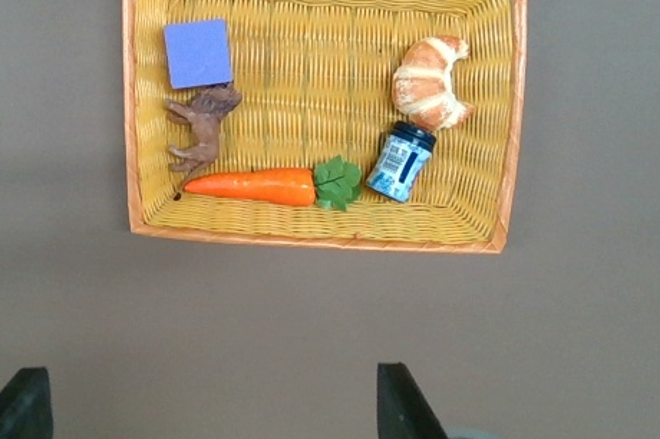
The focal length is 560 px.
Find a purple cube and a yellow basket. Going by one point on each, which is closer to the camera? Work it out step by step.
Purple cube: at (197, 43), depth ~ 53.8 cm
Yellow basket: at (322, 26), depth ~ 60.0 cm
Depths: 53.8 < 60.0
Closer: purple cube
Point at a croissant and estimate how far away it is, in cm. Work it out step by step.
Location: (423, 89)
Edges: (427, 37), (435, 130)
Size in pixels = sqrt((435 - 427)**2 + (130 - 37)**2) = 93 px
True size ~ 9.7 cm
Distance = focal length * true size / size in pixels = 560 * 9.7 / 93 = 58.4 cm
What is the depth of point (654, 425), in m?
0.673
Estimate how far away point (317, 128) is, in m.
0.617
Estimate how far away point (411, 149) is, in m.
0.578
